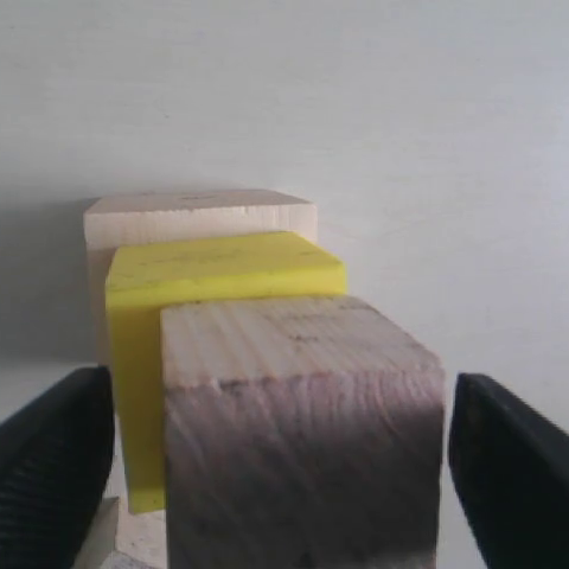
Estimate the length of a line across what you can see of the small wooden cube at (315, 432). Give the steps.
Physical span ≈ 5.1 cm
Edges: (165, 432), (442, 432)
Span in pixels = 442 − 165 = 277 px
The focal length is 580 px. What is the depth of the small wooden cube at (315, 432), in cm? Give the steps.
Distance from the camera = focal length × physical span ÷ span in pixels = 580 × 5.1 ÷ 277 = 10.7 cm
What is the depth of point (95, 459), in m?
0.109
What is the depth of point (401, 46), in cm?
28.9
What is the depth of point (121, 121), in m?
0.266
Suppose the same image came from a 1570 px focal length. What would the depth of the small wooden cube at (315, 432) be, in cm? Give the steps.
Distance from the camera = focal length × physical span ÷ span in pixels = 1570 × 5.1 ÷ 277 = 28.9 cm
